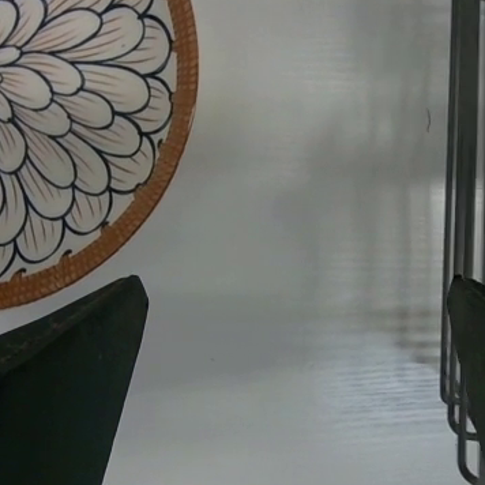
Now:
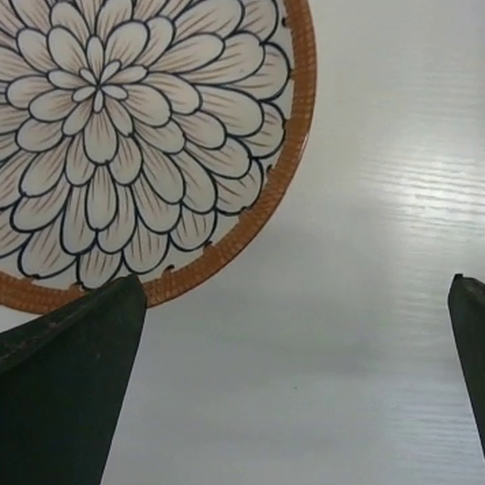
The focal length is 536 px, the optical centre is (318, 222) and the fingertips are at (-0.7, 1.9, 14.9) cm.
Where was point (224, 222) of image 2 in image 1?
[119, 201]
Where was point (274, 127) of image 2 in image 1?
[161, 101]
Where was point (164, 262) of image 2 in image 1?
[60, 247]
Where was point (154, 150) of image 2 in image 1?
[38, 134]
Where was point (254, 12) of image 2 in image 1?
out of view
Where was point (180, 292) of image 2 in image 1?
[80, 275]
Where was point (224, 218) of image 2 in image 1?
[119, 197]
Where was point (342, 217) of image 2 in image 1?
[238, 185]
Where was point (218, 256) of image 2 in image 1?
[116, 235]
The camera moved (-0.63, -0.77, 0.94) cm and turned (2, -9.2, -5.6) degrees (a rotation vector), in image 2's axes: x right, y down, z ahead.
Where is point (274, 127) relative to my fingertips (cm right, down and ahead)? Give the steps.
In image 1: (161, 101)
Lens distortion: small
With the camera's turn undone = (161, 101) rotated by (-2, 9.2, 5.6) degrees = (263, 114)
Disparity in y = 114 - 127 = -13 px
Pixels from centre = 114 - 222 = -108 px
Depth = (focal length × move down - pixels from centre × move ahead) / disparity = (536 × (-0.77) - (-108) × 0.94) / (-13) = (-412.72 - (-101.52)) / (-13) = -311.2 / (-13) = 23.9 cm
Right of the camera = (x - centre x) × depth / focal length = (274 - 318) × 23.9 / 536 = -2.0 cm
Down from the camera = (y - centre y) × depth / focal length = (127 - 222) × 23.9 / 536 = -4.2 cm
From the fingertips = (right, down, depth) - fingertips = (-2.0, -4.2, 23.9) - (-0.7, 1.9, 14.9) = (-1.3, -6.1, 9.0) cm
Between the fingers? no
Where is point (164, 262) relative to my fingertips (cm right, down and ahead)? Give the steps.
In image 1: (60, 247)
Lens distortion: small
With the camera's turn undone = (60, 247) rotated by (-2, 9.2, 5.6) degrees = (157, 244)
Disparity in y = 244 - 262 = -18 px
Pixels from centre = 244 - 222 = 22 px
Depth = (focal length × move down - pixels from centre × move ahead) / disparity = (536 × (-0.77) - 22 × 0.94) / (-18) = (-412.72 - 20.68) / (-18) = -433.4 / (-18) = 24.1 cm
Right of the camera = (x - centre x) × depth / focal length = (164 - 318) × 24.1 / 536 = -6.9 cm
Down from the camera = (y - centre y) × depth / focal length = (262 - 222) × 24.1 / 536 = 1.8 cm
From the fingertips = (right, down, depth) - fingertips = (-6.9, 1.8, 24.1) - (-0.7, 1.9, 14.9) = (-6.2, -0.1, 9.2) cm
Between the fingers? no
